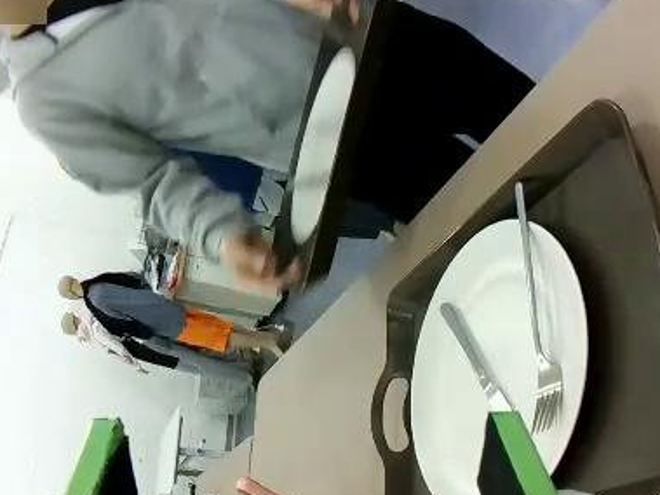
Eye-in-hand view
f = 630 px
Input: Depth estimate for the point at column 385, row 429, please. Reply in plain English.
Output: Close to 28.7 in.
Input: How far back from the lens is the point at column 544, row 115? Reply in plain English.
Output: Close to 21.9 in.
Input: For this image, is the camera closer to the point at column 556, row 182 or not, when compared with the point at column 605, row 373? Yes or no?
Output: no
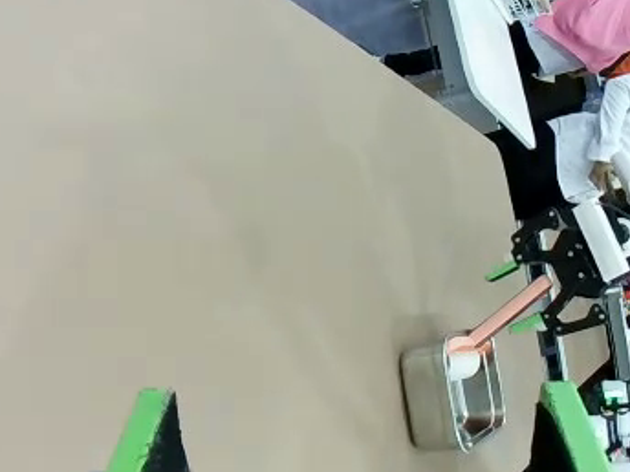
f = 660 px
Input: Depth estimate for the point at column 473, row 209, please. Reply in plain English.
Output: Close to 40.7 in.
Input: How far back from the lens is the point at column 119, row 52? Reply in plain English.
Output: Close to 16.5 in.
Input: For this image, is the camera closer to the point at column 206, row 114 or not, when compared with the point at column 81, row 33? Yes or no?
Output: no
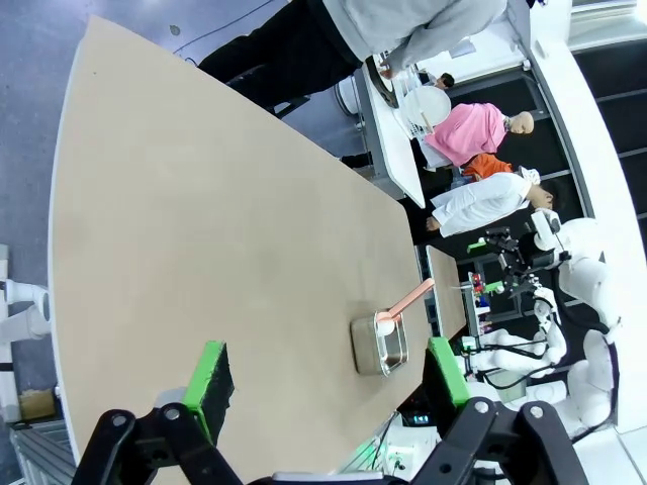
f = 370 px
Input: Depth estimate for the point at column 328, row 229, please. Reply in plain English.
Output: Close to 27.2 in.
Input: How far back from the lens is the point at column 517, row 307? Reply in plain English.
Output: Close to 170.8 in.
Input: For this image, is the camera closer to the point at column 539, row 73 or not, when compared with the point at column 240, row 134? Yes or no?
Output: no
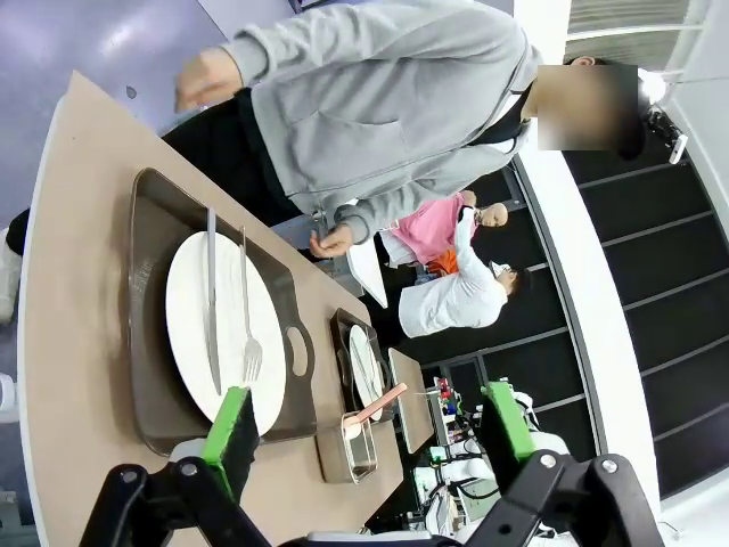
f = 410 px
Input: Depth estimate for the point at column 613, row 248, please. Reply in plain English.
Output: Close to 159.9 in.
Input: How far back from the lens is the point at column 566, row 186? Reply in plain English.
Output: Close to 173.0 in.
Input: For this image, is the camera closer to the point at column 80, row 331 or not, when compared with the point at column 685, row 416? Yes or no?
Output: yes
